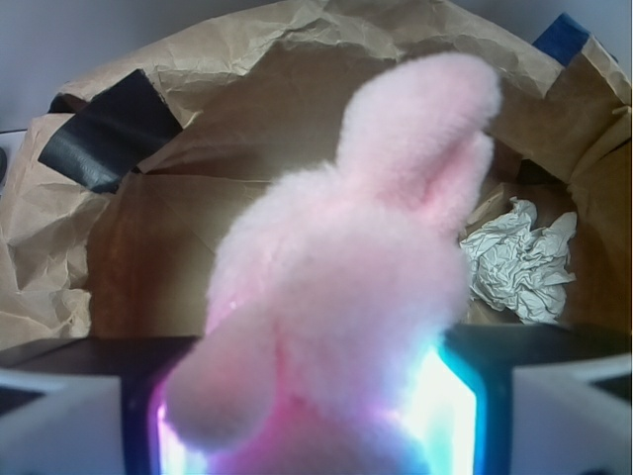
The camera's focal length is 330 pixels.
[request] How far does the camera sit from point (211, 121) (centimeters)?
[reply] 16.6 centimeters
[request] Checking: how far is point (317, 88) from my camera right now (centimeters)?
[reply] 16.3 centimeters
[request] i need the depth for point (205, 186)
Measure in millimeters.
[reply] 190 millimeters
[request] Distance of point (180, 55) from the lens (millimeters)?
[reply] 97 millimeters
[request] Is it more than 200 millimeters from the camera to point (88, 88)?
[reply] no
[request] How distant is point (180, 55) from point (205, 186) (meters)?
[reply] 0.098 meters
